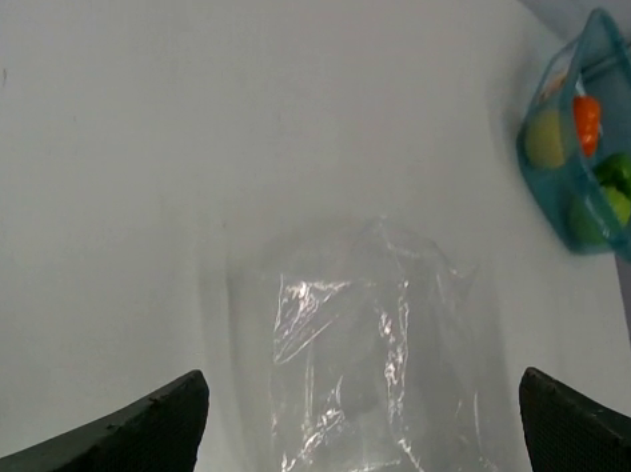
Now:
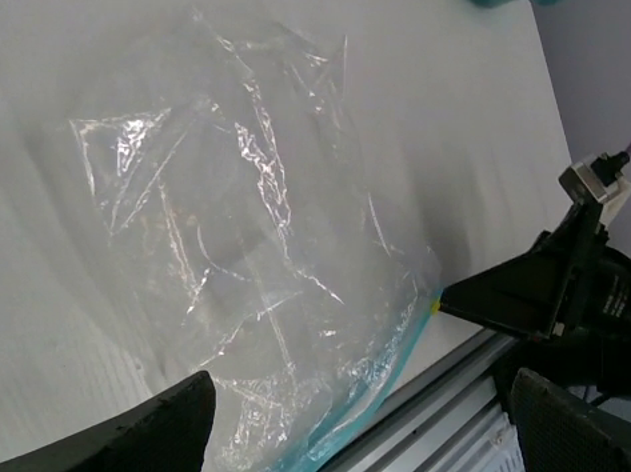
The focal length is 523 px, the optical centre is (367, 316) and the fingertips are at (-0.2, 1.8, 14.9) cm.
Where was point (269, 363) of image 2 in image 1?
out of view
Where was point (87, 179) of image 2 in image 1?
[276, 317]
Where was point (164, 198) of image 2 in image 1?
[310, 353]
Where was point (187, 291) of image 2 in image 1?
[303, 433]
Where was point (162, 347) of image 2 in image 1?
out of view
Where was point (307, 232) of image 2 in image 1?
[412, 410]
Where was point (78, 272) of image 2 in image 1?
[233, 391]
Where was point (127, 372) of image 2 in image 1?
out of view
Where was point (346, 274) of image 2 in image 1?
[435, 458]
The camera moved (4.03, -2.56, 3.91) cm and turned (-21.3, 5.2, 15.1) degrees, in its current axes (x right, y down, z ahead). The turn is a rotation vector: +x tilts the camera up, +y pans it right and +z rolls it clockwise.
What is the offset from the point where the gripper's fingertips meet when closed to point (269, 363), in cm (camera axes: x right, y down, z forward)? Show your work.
Match in image 1: out of view, so can't triangulate
Depth by eye ≈ 34.1 cm
Right of the camera = (x - centre x) * depth / focal length = (269 - 367) * 34.1 / 523 = -6.4 cm
Down from the camera = (y - centre y) * depth / focal length = (363 - 316) * 34.1 / 523 = 3.1 cm
Offset = (right, down, depth) - fingertips = (-6.4, 3.1, 34.1) - (-0.2, 1.8, 14.9) = (-6.2, 1.3, 19.2) cm
Between the fingers? no
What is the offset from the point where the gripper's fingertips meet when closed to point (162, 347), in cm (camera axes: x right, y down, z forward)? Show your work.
Match in image 1: out of view, so can't triangulate
Depth by eye ≈ 29.1 cm
Right of the camera = (x - centre x) * depth / focal length = (162 - 367) * 29.1 / 523 = -11.4 cm
Down from the camera = (y - centre y) * depth / focal length = (347 - 316) * 29.1 / 523 = 1.7 cm
Offset = (right, down, depth) - fingertips = (-11.4, 1.7, 29.1) - (-0.2, 1.8, 14.9) = (-11.2, -0.1, 14.2) cm
Between the fingers? no
